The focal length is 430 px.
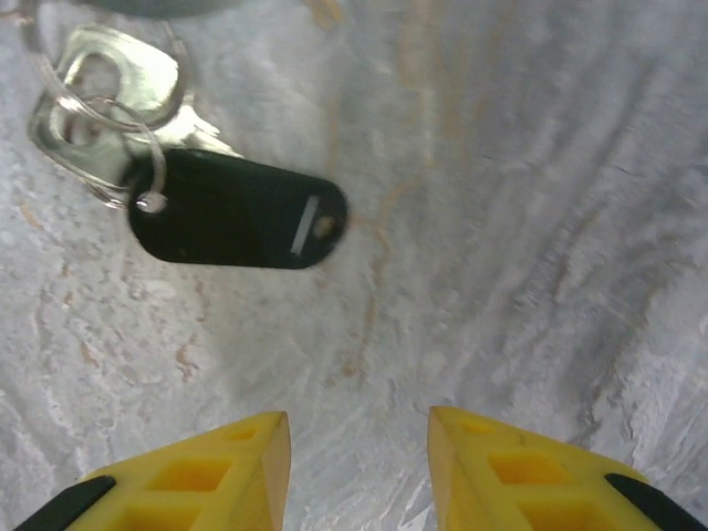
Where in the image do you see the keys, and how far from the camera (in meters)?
[233,214], 0.087 meters

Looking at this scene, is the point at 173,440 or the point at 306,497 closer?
the point at 173,440

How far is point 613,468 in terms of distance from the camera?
0.065 m

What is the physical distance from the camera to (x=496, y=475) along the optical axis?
65 millimetres

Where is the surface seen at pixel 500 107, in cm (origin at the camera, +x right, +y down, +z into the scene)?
(3.5, -3.8, 10.4)

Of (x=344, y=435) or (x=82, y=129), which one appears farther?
(x=344, y=435)

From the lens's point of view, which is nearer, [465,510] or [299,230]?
[465,510]

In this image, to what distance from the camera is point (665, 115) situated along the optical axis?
0.127 meters

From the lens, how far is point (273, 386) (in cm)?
12.6

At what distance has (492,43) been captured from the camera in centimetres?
9.5

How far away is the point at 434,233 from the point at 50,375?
0.325 ft

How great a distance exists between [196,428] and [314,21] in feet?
0.357

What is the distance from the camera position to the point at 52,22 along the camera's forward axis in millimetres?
66

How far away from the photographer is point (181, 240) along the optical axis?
3.35 inches

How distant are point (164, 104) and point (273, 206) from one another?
0.028 m

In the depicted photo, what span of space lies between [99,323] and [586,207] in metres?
0.139

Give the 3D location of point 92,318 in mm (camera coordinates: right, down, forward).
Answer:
(-58, 11, 94)

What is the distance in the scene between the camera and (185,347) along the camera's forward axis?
0.107 m

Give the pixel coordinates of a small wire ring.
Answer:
(160, 166)
